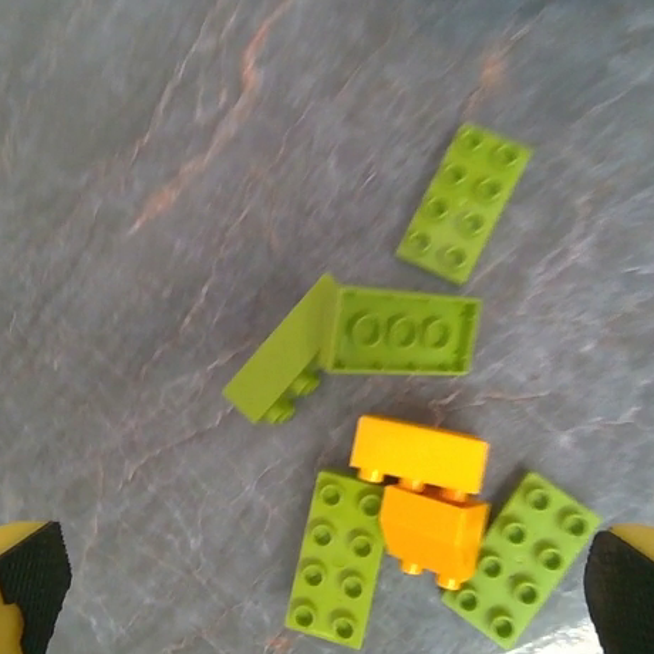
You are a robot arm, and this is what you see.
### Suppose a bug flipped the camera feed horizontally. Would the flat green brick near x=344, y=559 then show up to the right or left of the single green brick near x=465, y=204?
right

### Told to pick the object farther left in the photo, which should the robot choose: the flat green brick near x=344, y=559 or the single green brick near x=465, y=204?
the flat green brick

